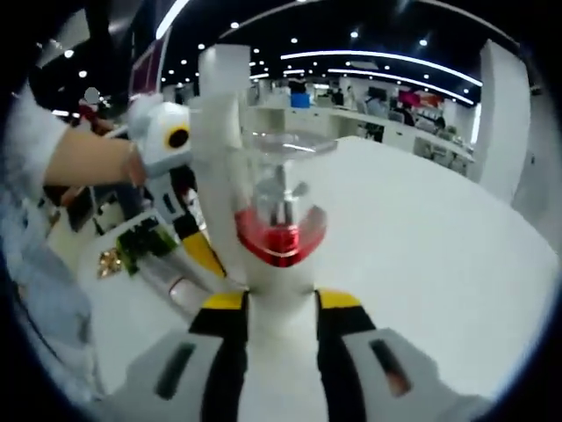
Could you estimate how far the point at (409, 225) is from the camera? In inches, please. It's roughly 11.1 in from the lens.
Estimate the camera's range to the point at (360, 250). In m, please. Looks like 0.242 m.
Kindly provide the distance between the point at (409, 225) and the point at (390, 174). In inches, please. Roughly 9.6 in.
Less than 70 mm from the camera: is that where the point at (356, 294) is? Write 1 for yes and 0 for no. 0
